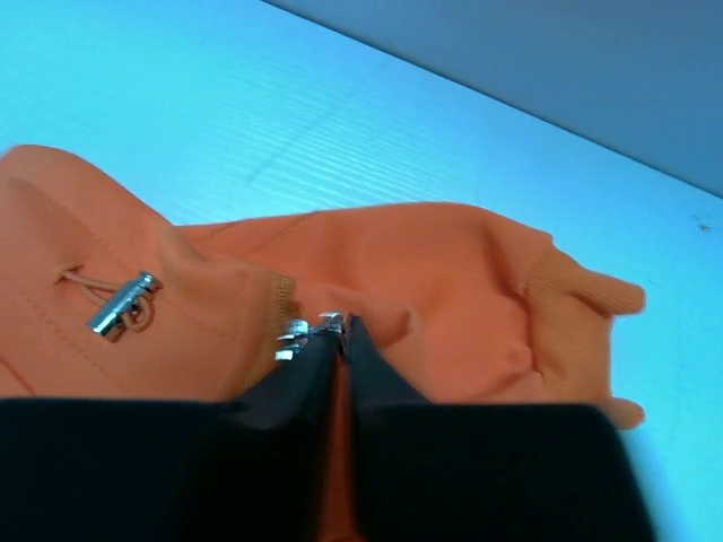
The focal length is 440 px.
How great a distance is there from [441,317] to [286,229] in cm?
8.4

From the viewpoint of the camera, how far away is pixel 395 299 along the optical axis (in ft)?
0.669

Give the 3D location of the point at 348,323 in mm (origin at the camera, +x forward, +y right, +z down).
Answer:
(141, -4, 15)

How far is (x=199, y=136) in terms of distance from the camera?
0.722 feet

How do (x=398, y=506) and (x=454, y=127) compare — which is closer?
(x=398, y=506)

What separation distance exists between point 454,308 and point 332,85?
5.26 inches

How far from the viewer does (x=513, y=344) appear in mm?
205

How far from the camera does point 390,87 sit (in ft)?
0.783

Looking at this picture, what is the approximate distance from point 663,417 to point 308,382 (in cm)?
22.2

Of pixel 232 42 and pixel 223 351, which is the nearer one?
pixel 223 351

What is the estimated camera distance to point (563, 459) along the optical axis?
0.031m

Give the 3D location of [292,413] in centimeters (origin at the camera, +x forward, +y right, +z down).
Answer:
(6.9, -1.1, 2.1)

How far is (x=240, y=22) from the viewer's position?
234 millimetres

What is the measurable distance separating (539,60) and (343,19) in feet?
0.345

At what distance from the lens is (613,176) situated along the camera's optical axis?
0.248m

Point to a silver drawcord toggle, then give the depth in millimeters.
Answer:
[122,305], 177 millimeters

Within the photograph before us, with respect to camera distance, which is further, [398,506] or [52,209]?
[52,209]

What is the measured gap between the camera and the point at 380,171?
9.03 inches
